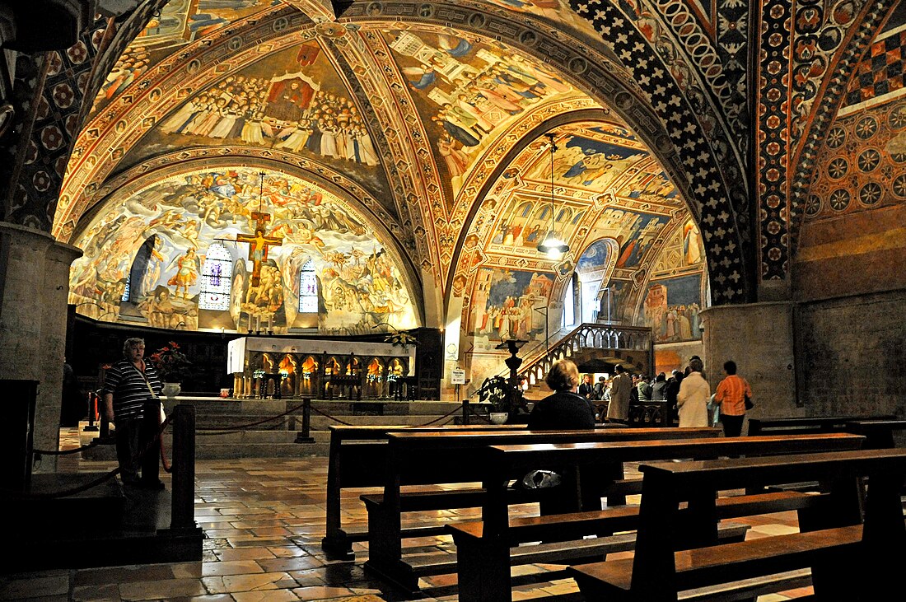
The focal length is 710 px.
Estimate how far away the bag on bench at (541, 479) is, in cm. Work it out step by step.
Opposite edges: (520, 480), (561, 477)
Real size ~ 23.9 cm
Apparent size = sqrt((561 - 520)**2 + (480 - 477)**2) = 41 px
Distance from the camera = focal length * real size / apparent size = 710 * 23.9 / 41 = 413.9 cm
